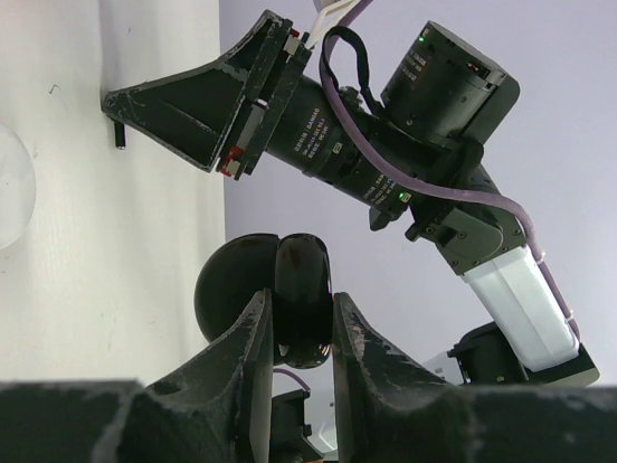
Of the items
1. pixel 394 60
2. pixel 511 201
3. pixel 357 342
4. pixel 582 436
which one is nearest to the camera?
pixel 582 436

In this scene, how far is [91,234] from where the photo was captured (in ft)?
0.853

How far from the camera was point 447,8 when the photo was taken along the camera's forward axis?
73.5cm

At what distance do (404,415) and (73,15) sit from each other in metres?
0.276

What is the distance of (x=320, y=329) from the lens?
13.8cm

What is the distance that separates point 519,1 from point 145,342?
0.782 metres

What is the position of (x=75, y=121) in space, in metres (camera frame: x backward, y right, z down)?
(-0.242, -0.130, -0.061)

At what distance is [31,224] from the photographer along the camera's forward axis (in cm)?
20.1

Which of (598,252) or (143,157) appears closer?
(143,157)

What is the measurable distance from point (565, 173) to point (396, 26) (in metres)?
0.405

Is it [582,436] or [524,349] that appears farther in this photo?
[524,349]

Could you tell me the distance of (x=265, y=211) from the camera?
0.802m

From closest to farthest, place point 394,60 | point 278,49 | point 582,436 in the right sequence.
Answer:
point 582,436, point 278,49, point 394,60

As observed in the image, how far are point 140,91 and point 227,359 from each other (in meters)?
0.230

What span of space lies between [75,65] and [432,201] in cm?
23.1

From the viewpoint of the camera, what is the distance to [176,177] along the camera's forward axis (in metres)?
0.446

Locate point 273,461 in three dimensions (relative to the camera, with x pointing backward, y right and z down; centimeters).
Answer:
(-6.5, -0.5, 3.5)

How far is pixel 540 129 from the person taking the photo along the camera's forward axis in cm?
77.6

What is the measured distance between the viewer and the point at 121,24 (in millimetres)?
305

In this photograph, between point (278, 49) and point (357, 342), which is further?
point (278, 49)

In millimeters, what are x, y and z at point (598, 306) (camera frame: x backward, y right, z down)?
(-846, 572, 149)

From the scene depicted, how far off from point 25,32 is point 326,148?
0.540 feet

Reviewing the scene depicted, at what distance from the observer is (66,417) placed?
0.105 ft
